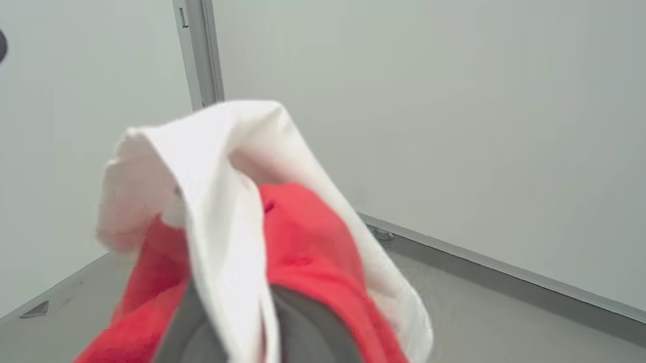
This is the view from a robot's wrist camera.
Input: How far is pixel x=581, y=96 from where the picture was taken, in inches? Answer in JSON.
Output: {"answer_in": 26.0}
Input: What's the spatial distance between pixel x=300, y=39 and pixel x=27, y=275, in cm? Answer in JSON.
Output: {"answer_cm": 62.2}
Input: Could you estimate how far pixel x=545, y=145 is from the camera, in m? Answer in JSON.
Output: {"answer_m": 0.711}
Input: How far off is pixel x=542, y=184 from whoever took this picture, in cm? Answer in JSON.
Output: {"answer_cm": 73.6}
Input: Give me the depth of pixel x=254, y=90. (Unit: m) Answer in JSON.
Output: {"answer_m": 0.941}
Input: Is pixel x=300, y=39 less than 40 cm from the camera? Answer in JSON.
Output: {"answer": false}
